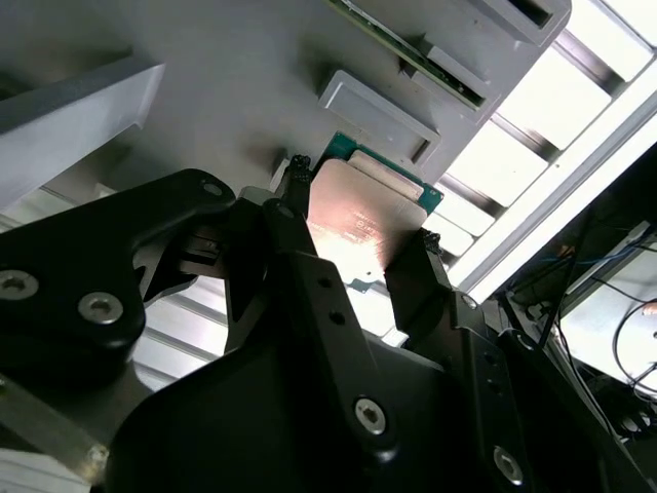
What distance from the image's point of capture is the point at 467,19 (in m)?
0.170

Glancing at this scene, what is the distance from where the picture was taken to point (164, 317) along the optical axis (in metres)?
0.278

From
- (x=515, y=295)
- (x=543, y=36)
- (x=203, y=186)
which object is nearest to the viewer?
(x=203, y=186)

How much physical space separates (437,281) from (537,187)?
13.2cm

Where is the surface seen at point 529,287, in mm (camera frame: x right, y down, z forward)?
(635, 133, 1271)

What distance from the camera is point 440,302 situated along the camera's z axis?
0.399 feet

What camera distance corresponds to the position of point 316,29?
6.87 inches

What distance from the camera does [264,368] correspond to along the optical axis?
0.071 metres

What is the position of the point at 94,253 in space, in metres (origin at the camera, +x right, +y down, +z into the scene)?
(-0.041, 0.002, 0.072)

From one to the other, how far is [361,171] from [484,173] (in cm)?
10.9

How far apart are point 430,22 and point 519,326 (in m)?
1.083

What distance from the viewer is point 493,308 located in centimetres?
126.8

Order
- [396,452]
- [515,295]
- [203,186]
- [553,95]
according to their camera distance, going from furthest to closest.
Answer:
1. [515,295]
2. [553,95]
3. [203,186]
4. [396,452]

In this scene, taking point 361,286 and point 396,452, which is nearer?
point 396,452

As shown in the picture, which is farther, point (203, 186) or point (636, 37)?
point (636, 37)

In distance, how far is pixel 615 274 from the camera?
1.120m

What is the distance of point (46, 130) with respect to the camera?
11.8 centimetres

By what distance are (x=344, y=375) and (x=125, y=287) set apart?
0.040 m

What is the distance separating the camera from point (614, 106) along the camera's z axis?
0.197 m

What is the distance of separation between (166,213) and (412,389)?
6.4 cm

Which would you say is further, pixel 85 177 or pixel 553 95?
pixel 85 177

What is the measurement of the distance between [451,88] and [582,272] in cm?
107.5

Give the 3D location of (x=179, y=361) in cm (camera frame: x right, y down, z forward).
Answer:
(-10.9, 8.6, 30.1)
